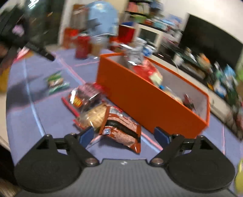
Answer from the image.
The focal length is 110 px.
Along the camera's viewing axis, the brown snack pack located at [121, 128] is 179 mm out.
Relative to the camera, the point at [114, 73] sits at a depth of 241 mm.
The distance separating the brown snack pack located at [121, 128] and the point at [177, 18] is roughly 2327 mm.
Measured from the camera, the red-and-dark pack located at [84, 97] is 229 mm away.
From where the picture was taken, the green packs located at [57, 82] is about 253 mm away.
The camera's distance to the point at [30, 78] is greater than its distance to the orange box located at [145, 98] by 46 mm.
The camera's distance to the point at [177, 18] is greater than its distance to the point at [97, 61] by 1061 mm.
